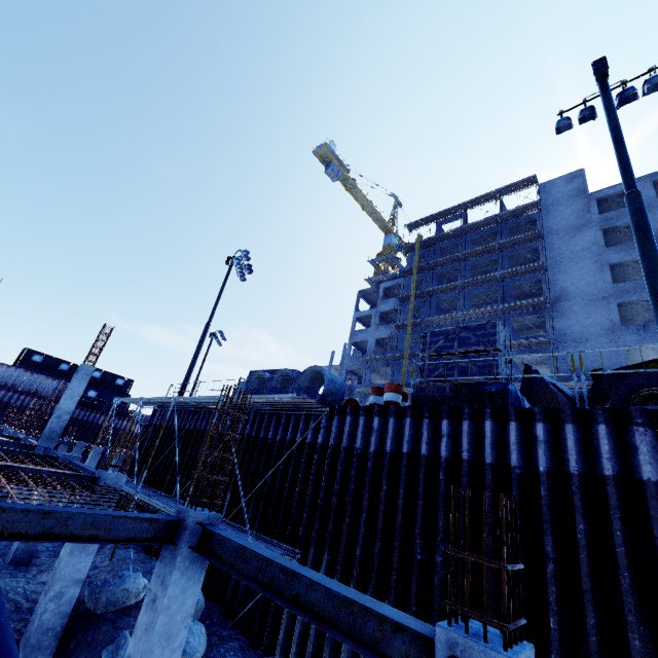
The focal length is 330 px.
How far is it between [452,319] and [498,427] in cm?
3053

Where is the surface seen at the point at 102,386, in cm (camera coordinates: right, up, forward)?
(-2933, -738, 4256)

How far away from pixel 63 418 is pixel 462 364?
60.7 feet

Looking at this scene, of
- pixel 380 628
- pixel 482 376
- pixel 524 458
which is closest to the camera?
pixel 380 628

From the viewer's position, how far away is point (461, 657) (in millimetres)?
2637

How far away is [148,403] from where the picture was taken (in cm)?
1917

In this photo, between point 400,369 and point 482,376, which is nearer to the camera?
point 482,376

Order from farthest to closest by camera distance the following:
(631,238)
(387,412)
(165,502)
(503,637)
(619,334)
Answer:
(631,238), (619,334), (165,502), (387,412), (503,637)

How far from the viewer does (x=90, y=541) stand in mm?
4742

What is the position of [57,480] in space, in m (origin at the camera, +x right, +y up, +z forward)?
(-6.54, -3.65, 7.91)

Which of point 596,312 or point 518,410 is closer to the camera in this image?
point 518,410

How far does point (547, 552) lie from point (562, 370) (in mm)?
27085

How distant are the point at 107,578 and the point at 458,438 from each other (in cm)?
1218

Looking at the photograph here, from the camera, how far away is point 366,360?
41250 mm

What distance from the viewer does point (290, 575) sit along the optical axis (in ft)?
13.9

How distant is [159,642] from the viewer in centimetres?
506

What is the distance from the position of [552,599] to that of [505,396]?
13.6 feet

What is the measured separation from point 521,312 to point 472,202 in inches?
659

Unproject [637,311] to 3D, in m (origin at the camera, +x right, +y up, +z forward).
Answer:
(26.91, 1.57, 28.66)

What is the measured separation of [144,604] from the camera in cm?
545

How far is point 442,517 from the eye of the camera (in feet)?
23.6

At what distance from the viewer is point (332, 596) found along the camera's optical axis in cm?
378

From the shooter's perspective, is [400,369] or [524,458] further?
[400,369]
